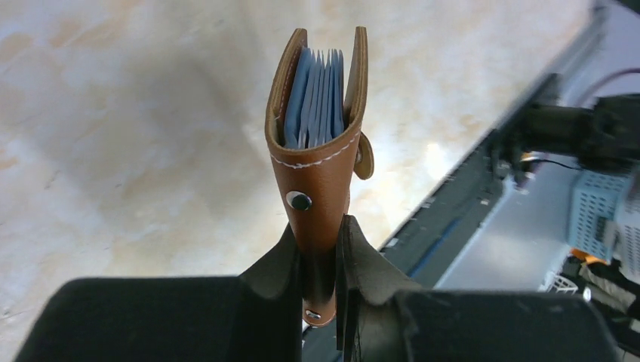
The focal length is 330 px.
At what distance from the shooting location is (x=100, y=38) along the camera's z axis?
0.453ft

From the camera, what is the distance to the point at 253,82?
0.188m

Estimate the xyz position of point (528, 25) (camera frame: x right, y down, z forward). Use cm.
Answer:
(24.9, -19.1, 39.6)

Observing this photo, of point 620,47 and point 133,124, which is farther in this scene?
point 620,47

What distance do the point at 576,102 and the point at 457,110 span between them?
0.405m

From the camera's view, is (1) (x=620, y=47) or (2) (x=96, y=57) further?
(1) (x=620, y=47)

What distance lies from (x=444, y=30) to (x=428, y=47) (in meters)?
0.026

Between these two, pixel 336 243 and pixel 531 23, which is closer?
pixel 336 243

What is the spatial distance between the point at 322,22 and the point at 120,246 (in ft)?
0.573

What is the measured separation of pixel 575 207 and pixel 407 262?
1.999 ft

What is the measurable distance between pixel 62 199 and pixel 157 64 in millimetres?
75

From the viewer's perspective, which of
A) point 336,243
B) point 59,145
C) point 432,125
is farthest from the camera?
point 432,125

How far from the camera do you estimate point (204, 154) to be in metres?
0.181

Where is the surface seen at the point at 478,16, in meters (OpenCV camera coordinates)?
(0.152, -0.163, 0.321)

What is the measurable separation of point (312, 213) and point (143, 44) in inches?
4.90

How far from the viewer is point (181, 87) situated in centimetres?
16.4

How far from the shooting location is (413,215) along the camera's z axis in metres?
0.337

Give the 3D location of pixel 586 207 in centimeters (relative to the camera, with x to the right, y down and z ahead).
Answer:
(57.1, 5.9, 70.6)

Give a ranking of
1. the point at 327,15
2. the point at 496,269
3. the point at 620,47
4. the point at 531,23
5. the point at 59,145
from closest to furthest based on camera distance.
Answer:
the point at 59,145 → the point at 327,15 → the point at 531,23 → the point at 496,269 → the point at 620,47

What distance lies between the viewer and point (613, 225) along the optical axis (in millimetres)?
675

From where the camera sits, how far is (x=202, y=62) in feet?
0.549

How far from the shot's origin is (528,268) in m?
0.645

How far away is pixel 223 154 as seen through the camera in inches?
7.37
